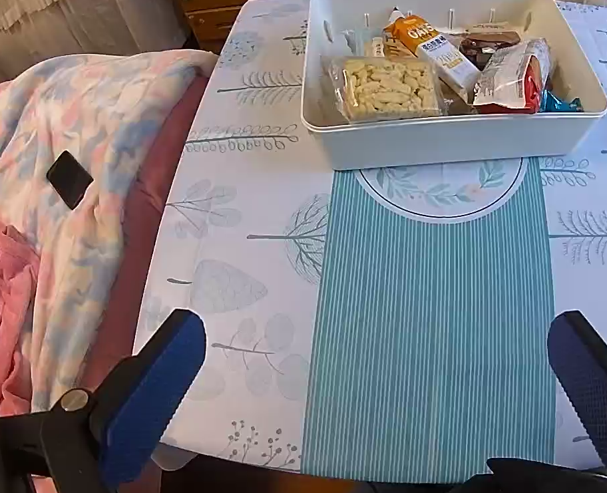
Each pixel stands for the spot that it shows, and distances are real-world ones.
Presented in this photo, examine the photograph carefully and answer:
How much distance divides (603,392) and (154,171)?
28.64 inches

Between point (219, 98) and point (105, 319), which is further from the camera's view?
point (105, 319)

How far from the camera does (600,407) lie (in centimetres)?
7.3

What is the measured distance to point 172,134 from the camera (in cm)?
71.6

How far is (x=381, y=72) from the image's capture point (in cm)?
34.8

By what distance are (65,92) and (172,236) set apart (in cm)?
66.1

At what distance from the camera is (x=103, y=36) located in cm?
135.7

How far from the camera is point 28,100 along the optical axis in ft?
2.807

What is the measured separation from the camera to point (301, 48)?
0.538 meters

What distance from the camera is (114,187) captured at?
0.634m

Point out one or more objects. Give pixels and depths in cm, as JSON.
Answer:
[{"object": "table", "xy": [428, 280], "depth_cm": 38.2}, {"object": "white bin", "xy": [462, 140], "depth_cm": 37.3}, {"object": "floral blanket", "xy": [61, 145], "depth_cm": 77.5}, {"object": "orange oat packet", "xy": [428, 47], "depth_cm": 36.8}, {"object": "black phone", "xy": [70, 177], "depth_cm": 73.6}]

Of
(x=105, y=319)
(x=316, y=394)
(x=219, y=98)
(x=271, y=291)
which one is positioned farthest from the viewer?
(x=105, y=319)

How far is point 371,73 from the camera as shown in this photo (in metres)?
0.348

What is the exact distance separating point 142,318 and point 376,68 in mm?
359

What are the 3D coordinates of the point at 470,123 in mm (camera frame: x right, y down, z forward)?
(152, -112, 342)

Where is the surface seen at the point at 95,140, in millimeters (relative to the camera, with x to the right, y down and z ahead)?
(-424, -195, 729)

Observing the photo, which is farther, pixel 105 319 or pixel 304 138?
pixel 105 319

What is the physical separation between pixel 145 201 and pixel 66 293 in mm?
214
